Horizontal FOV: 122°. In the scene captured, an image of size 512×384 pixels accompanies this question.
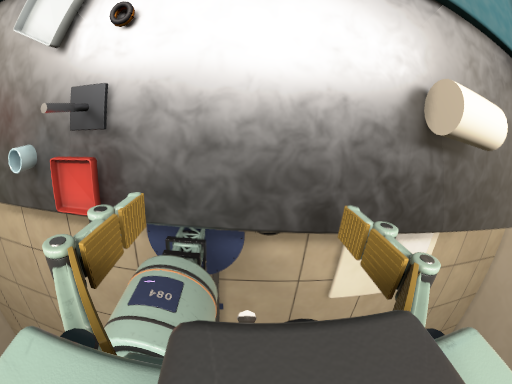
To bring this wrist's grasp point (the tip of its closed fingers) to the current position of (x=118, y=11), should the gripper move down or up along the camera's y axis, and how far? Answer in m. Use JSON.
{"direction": "up", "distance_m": 0.367}

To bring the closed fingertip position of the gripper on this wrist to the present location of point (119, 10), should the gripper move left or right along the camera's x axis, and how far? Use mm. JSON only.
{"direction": "left", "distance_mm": 252}

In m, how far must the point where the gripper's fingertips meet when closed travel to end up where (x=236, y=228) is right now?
0.273

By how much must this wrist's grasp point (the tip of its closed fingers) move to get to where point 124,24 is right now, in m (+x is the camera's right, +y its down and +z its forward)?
(-0.236, -0.335, 0.120)

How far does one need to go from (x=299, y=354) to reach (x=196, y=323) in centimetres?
1.1

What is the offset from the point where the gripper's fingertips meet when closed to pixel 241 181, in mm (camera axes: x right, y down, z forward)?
(-17, -41, 238)

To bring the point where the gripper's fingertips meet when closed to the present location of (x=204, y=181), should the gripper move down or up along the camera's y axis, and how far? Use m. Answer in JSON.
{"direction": "up", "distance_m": 0.041}

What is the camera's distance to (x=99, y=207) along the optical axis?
147mm

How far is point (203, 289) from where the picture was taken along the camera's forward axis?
2.061 ft

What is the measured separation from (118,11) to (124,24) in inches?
1.51

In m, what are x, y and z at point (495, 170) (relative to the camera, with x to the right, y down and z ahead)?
(0.749, -0.067, 0.480)

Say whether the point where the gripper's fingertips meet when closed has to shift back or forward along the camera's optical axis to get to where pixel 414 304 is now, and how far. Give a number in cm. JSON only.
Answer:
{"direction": "back", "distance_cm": 12.2}

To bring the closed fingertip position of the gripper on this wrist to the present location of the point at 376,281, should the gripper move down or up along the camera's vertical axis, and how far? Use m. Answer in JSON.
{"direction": "down", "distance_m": 0.040}

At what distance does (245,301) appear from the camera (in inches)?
62.42

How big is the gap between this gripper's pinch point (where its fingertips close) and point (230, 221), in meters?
0.266

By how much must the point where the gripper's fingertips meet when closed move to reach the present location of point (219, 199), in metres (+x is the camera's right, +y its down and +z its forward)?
(-0.059, -0.007, 0.246)

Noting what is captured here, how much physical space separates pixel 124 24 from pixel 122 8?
1.55 inches

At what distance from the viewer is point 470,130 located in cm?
32.8

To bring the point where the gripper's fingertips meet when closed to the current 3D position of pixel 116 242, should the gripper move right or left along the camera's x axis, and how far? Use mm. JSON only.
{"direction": "left", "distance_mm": 85}

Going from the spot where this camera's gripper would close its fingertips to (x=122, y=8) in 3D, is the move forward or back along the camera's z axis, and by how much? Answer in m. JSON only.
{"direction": "forward", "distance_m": 0.108}
